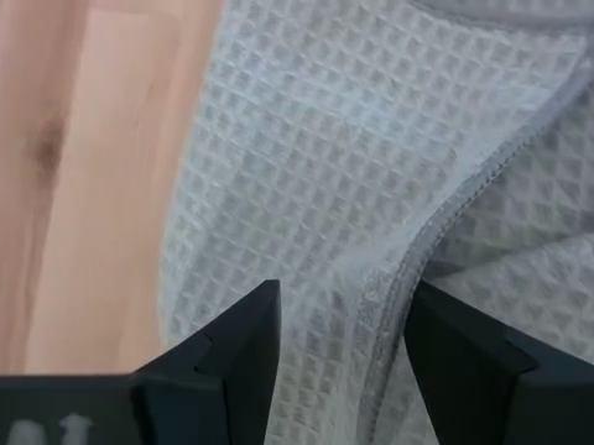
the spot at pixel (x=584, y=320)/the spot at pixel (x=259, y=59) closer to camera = The spot at pixel (x=584, y=320)
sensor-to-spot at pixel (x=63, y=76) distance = 17.0 cm
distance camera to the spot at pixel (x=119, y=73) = 16.4 cm
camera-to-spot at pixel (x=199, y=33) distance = 15.7 cm
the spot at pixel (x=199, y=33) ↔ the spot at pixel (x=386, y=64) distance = 7.6 cm
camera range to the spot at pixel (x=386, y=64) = 12.9 cm
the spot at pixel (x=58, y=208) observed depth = 17.0 cm
